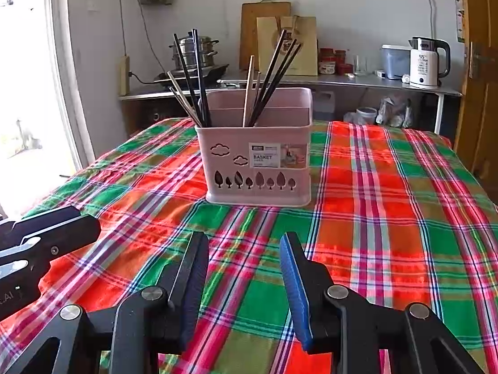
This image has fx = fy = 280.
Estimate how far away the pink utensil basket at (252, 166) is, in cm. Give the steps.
Real size ≈ 13.9 cm
Edges: (200, 147), (309, 147)
Apparent size = 309 − 200 = 109 px
Distance = focal length × real size ÷ apparent size = 280 × 13.9 ÷ 109 = 35.7 cm
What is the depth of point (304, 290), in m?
0.080
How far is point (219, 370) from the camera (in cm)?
17.0
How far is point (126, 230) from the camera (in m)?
0.334
